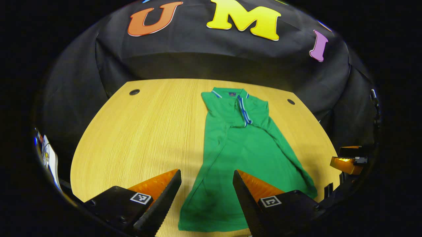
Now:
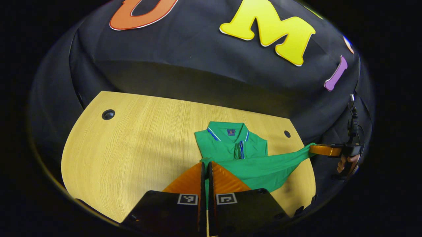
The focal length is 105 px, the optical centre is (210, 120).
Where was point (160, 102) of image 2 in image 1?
[175, 82]
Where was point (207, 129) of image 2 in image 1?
[212, 91]
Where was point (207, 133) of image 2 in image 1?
[211, 93]
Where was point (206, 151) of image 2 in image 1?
[211, 104]
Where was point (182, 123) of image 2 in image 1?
[192, 92]
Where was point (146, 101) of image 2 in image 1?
[164, 83]
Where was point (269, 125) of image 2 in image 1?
[270, 93]
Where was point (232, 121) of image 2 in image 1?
[233, 88]
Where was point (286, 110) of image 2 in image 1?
[286, 82]
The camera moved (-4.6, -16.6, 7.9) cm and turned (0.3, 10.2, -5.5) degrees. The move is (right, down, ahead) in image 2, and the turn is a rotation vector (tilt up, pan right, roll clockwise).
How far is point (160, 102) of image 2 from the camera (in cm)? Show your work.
Same point in image 1: (175, 82)
Lens distortion: too large to triangulate
Depth ≈ 39.6 cm
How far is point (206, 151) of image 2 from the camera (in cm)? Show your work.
Same point in image 1: (211, 104)
Lens distortion: too large to triangulate
Depth ≈ 30.7 cm
